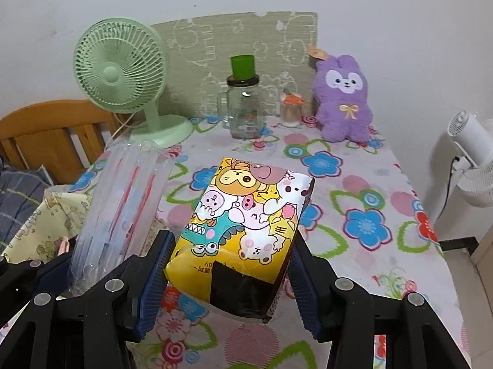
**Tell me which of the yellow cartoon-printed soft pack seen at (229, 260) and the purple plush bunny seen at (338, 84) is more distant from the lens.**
purple plush bunny

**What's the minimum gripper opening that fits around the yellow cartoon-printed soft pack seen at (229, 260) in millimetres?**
46

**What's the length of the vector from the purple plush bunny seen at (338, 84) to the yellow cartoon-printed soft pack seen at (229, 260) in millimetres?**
538

